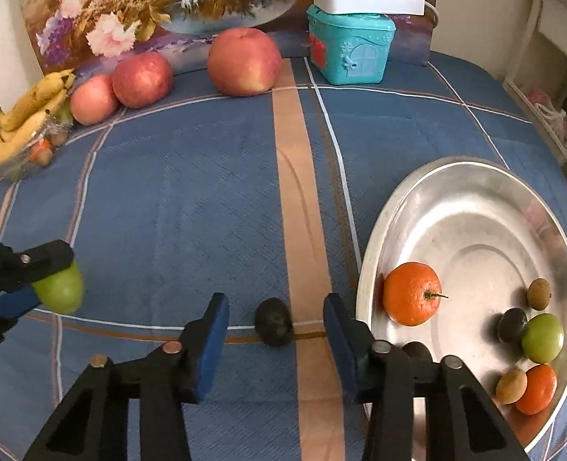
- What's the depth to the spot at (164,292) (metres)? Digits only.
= 0.151
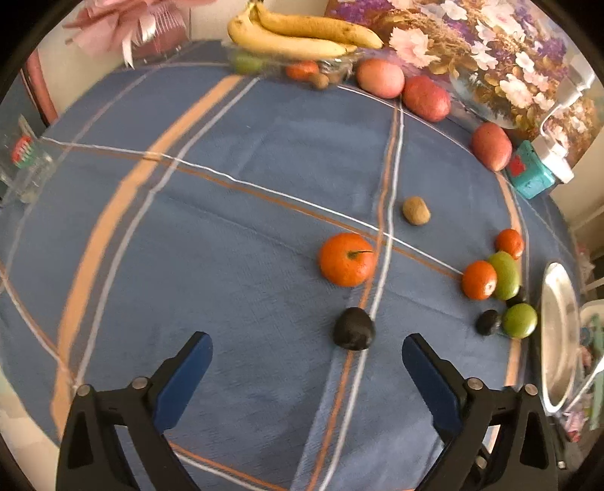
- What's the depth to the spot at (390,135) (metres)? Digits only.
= 0.233
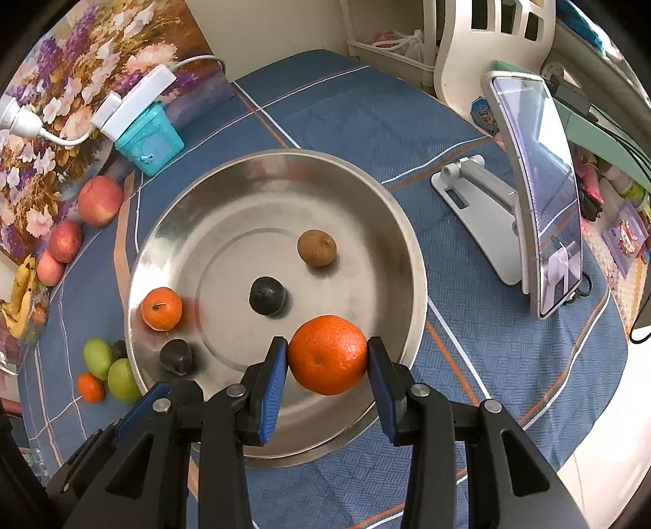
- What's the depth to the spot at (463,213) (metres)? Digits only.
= 0.173
